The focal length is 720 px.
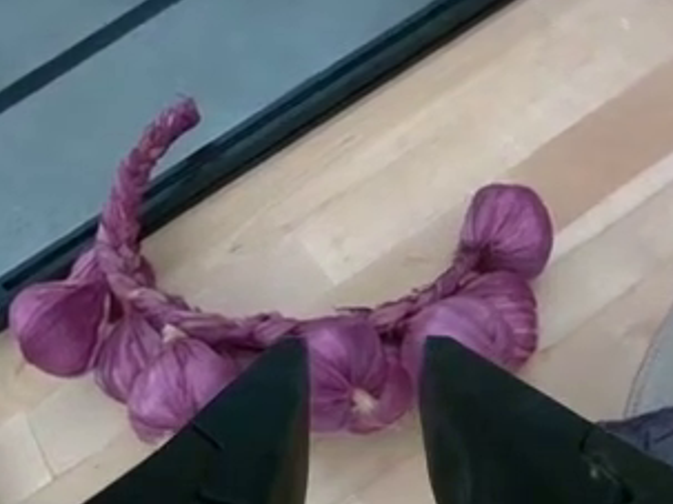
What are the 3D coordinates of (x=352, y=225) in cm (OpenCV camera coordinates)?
(0.8, -1.5, 41.8)

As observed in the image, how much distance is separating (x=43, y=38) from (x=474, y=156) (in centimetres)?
184.3

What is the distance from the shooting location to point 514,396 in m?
0.084

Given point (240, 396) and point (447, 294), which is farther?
point (447, 294)

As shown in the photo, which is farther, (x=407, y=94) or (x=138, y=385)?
(x=407, y=94)

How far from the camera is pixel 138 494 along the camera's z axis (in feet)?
0.198

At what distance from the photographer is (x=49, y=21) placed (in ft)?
6.502

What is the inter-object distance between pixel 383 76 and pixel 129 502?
43.1 cm

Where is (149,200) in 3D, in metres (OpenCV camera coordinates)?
(-0.115, -0.031, 0.433)

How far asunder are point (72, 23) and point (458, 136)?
1816mm

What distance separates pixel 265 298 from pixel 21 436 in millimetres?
156

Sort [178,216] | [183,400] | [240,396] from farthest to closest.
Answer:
1. [178,216]
2. [183,400]
3. [240,396]

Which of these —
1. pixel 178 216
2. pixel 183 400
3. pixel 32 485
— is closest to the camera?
pixel 183 400

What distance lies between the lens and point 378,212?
421mm

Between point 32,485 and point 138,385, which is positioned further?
point 32,485

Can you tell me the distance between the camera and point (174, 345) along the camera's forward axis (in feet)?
1.051

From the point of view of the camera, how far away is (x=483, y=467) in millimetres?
79

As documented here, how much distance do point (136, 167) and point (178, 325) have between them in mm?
106

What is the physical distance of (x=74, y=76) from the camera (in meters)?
1.848

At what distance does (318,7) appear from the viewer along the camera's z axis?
1829mm

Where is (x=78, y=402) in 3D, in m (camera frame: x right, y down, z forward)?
(-0.144, 0.084, 0.392)

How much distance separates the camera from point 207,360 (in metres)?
0.310
